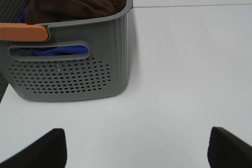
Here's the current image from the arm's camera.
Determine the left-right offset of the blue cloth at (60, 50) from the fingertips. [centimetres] Just about 12.2 cm left.
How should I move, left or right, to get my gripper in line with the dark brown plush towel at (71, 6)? Confirmed: left.
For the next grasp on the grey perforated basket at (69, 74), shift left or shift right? I'd say left.
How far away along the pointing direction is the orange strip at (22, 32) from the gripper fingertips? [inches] Around 8.0 in forward.
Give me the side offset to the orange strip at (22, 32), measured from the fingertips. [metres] Approximately 0.155 m left.
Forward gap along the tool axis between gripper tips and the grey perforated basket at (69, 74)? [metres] Roughly 0.258 m.
